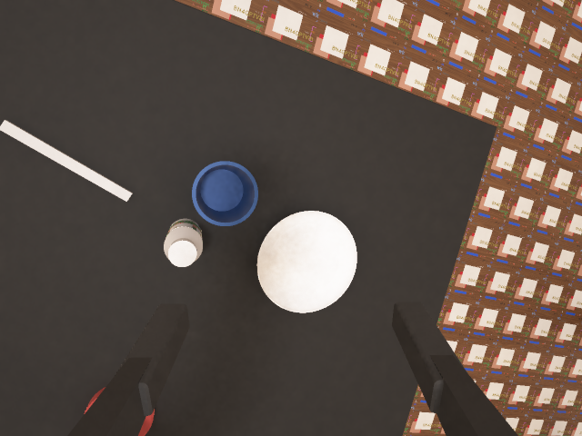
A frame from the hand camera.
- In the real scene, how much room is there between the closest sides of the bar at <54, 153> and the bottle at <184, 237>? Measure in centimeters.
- 6.3 centimetres.
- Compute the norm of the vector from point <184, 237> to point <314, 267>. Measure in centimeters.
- 22.2 centimetres.
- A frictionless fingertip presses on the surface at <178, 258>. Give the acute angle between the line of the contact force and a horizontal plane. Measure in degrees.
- 90°.
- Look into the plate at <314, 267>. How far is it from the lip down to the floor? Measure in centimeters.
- 1.7 centimetres.
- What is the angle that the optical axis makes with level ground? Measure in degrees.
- 72°.
